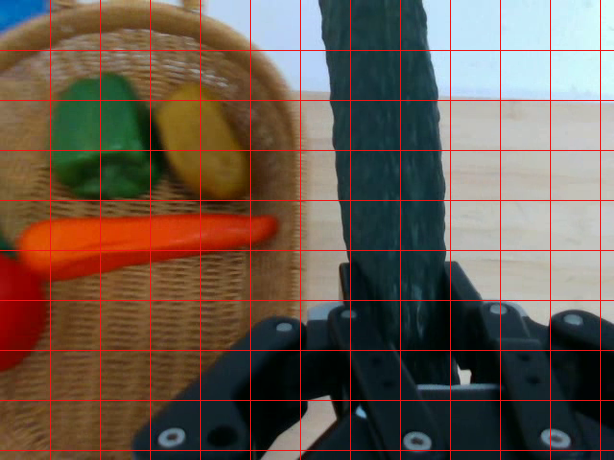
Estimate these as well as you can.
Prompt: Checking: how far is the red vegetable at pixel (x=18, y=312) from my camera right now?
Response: 0.375 metres

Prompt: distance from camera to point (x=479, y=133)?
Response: 0.479 metres

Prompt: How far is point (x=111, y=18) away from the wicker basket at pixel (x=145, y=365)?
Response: 0.248 metres

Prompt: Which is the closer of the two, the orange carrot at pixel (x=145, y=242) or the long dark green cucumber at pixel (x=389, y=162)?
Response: the long dark green cucumber

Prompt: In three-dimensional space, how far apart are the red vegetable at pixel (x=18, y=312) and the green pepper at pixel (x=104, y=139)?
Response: 0.125 metres

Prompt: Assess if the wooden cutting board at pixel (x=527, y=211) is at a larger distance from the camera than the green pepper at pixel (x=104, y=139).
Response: yes

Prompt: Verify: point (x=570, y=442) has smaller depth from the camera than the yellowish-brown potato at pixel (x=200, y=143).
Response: yes

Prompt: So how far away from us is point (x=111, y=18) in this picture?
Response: 0.421 metres

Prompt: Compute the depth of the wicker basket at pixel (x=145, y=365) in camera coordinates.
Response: 0.401 metres

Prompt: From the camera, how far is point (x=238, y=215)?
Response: 0.436 metres

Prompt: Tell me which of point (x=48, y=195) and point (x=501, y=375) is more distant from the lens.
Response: point (x=48, y=195)

